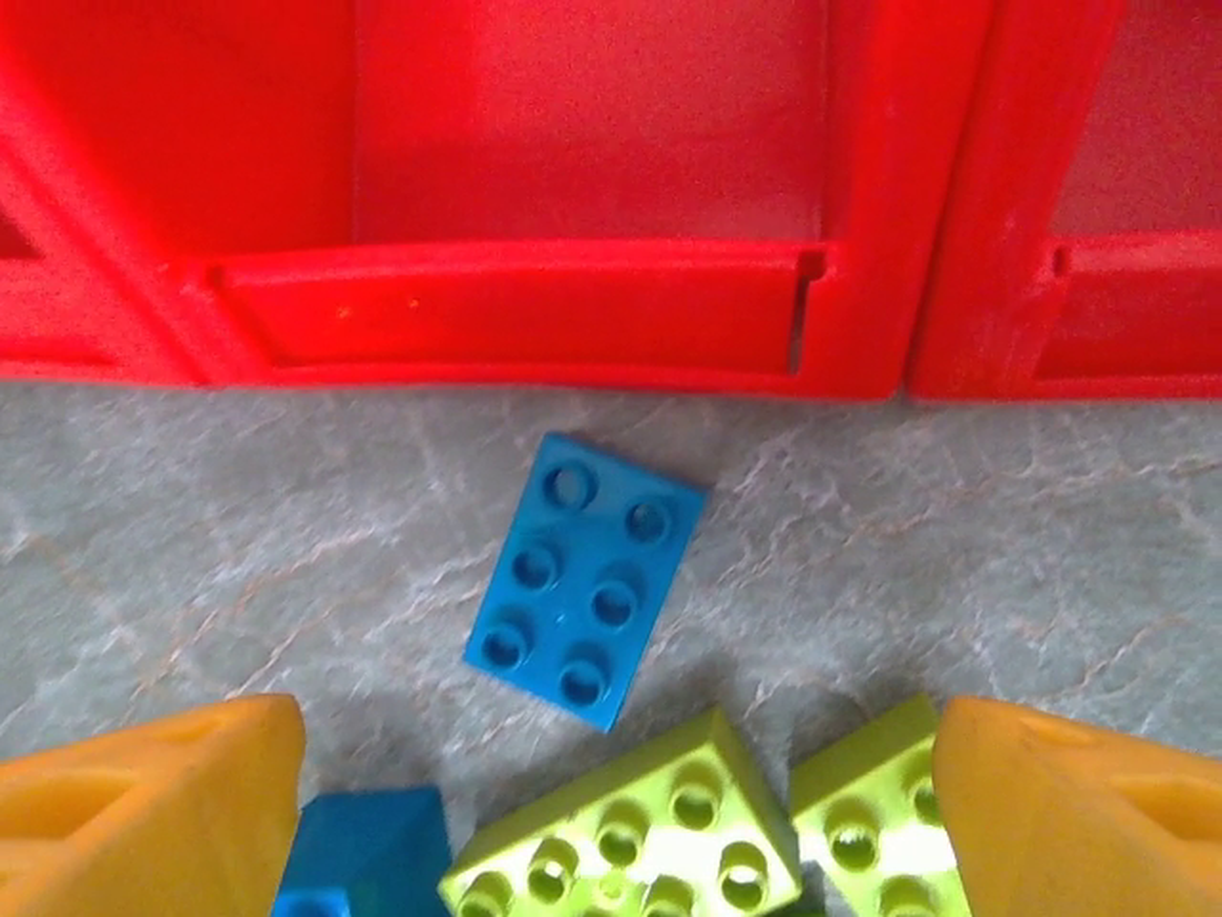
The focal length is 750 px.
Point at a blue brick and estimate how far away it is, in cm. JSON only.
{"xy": [585, 579], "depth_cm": 13.7}
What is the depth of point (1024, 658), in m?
0.139
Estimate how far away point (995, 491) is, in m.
0.139
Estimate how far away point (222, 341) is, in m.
0.125
